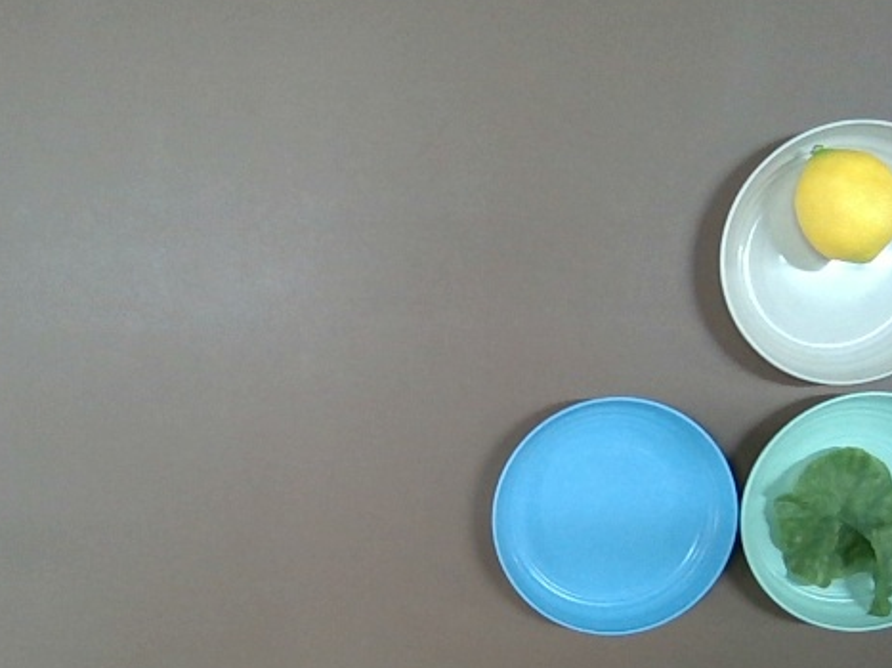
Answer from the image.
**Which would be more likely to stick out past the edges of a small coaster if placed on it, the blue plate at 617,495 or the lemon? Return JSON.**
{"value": "the blue plate"}

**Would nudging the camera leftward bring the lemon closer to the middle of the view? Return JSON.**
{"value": "no"}

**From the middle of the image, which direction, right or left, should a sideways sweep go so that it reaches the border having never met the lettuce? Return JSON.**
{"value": "left"}

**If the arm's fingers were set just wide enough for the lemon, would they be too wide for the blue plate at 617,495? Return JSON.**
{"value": "no"}

